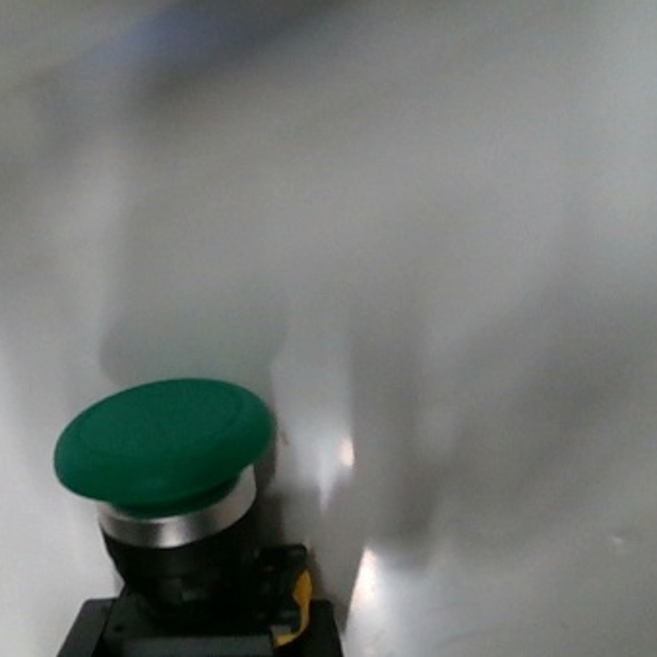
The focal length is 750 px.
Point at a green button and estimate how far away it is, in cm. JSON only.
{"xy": [159, 450], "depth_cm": 12.4}
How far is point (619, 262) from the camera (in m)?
0.130
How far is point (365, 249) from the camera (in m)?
0.136
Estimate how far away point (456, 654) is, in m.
0.162
